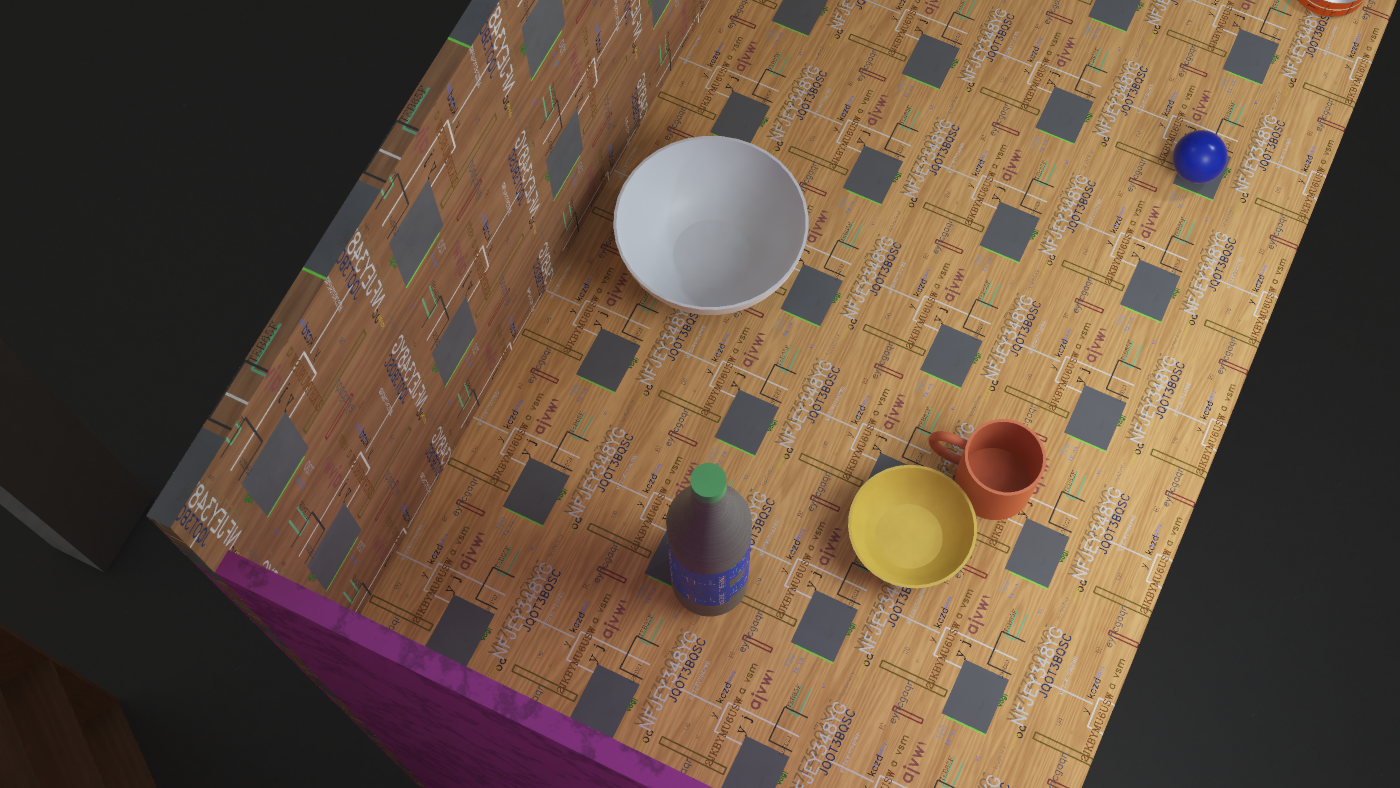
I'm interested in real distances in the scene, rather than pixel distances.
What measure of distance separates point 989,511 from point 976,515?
0.026 m

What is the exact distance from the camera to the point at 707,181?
1834 millimetres

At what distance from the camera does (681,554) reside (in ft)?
4.982

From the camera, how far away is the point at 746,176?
1.822 meters

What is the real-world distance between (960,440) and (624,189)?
0.428m

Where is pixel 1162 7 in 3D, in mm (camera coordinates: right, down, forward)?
(519, -434, 1940)

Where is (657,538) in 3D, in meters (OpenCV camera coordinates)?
(-0.042, 0.144, 1.716)

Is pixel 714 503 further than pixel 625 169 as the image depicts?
No

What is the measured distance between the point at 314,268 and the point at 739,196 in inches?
25.91

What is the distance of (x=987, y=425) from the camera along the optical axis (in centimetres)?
167.5

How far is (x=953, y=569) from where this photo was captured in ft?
5.473

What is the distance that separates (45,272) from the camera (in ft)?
9.217

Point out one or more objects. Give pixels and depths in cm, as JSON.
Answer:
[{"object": "bowl", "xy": [912, 526], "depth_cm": 171.4}, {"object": "mug", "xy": [995, 466], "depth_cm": 173.6}]

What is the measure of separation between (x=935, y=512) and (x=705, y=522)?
1.093 feet

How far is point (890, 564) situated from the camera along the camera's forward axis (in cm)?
169.7

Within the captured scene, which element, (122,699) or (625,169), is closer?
(625,169)

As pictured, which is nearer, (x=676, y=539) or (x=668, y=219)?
(x=676, y=539)

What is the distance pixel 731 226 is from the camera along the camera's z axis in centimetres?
183.9
